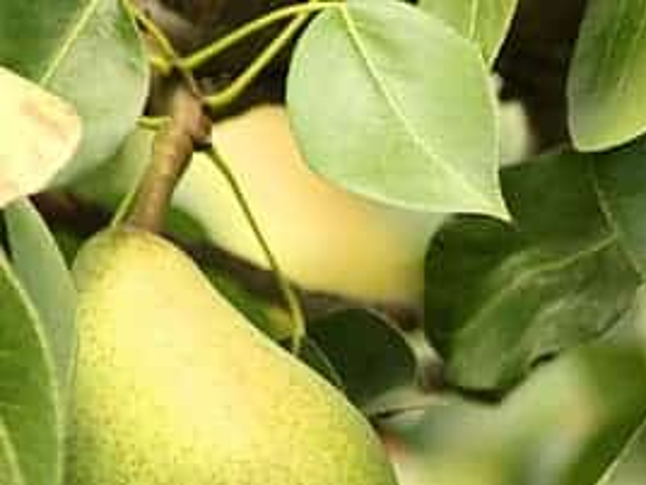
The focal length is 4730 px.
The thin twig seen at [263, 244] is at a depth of 93.4 cm.
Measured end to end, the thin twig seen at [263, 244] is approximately 4.4 cm.
